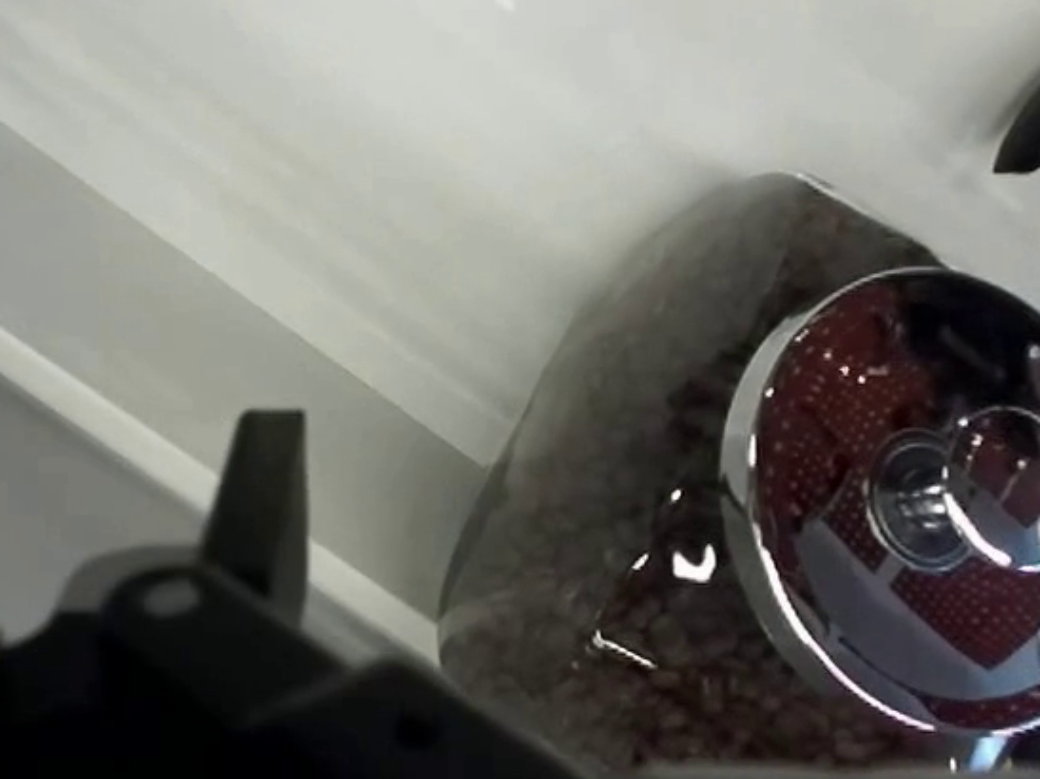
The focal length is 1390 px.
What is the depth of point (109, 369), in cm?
49.5
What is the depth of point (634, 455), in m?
0.42
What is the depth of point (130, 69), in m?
0.53
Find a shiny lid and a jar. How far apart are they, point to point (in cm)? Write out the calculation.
Shiny lid: pixel (913, 399), depth ≈ 39.2 cm
Jar: pixel (753, 595), depth ≈ 37.0 cm
Gap in the image plane ≈ 7.1 cm
Depth gap = 39.2 − 37.0 = 2.2 cm
Distance = √(gap in the image plane² + depth gap²) = √(7.1² + 2.2²) = 7.4 cm
